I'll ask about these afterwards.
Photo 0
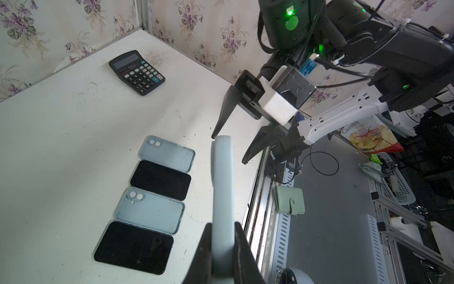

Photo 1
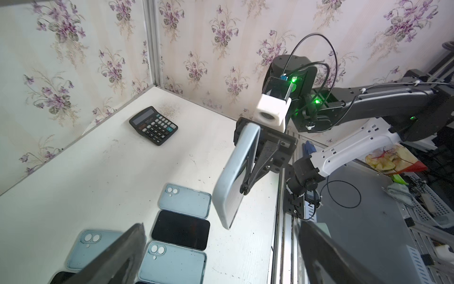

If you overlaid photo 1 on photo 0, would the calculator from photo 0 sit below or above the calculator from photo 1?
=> Above.
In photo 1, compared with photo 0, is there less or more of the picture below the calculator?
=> Less.
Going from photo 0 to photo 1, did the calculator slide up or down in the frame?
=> Down.
